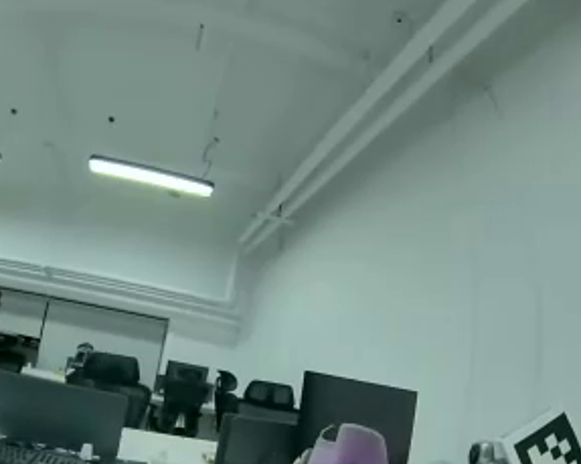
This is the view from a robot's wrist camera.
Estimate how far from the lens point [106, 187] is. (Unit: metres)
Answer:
3.64 m.
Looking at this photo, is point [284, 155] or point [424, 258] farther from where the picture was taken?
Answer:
Point [284, 155].
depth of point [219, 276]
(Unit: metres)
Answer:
3.92 m.
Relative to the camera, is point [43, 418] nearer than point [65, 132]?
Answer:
Yep.
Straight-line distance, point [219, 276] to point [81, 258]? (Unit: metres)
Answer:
1.81 m.
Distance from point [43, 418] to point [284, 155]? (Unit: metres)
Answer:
3.22 m.
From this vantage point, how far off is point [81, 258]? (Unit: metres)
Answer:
3.25 m.
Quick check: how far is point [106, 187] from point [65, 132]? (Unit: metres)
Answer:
0.95 m.
